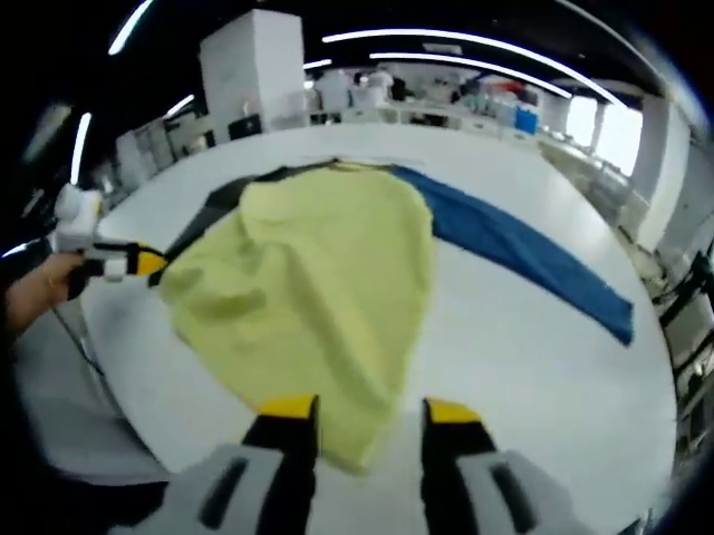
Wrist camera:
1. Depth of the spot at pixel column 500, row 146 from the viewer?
Depth: 586 mm.
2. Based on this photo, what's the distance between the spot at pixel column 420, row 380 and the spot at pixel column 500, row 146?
It comes to 819 mm.
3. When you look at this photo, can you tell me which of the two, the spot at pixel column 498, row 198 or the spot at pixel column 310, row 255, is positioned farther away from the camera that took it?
It's the spot at pixel column 498, row 198.
